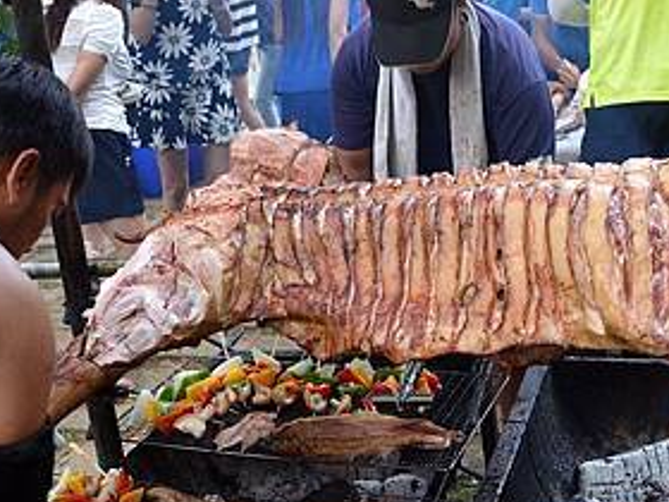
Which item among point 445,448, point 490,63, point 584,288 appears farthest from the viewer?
point 490,63

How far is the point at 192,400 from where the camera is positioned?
3698mm

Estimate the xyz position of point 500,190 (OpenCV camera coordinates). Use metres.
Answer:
(0.43, -0.16, 2.83)

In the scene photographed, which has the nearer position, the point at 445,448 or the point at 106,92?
the point at 445,448

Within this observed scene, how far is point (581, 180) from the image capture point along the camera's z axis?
9.18ft

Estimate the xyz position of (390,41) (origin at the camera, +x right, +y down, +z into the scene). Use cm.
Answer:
(19, -68, 363)

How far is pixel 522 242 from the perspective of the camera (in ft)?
9.02

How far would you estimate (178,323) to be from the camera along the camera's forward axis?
2818mm

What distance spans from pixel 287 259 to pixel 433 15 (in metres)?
1.08

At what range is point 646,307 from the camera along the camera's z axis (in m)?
2.57

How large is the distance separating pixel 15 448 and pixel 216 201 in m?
1.10

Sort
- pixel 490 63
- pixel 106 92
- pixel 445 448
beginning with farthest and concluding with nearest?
pixel 106 92 → pixel 490 63 → pixel 445 448

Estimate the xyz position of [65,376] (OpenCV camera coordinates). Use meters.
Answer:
(-0.63, 0.30, 2.71)

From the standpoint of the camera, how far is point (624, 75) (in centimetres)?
499

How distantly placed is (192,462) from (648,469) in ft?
4.81

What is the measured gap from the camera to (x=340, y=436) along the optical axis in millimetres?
3316

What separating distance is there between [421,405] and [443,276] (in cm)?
100

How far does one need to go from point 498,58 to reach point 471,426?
1.33 m

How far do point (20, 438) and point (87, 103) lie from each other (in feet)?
16.1

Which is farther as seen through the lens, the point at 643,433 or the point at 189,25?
the point at 189,25

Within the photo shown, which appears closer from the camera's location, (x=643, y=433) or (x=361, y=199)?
(x=361, y=199)

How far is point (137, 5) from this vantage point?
7295mm

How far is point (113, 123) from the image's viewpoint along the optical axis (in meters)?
6.90
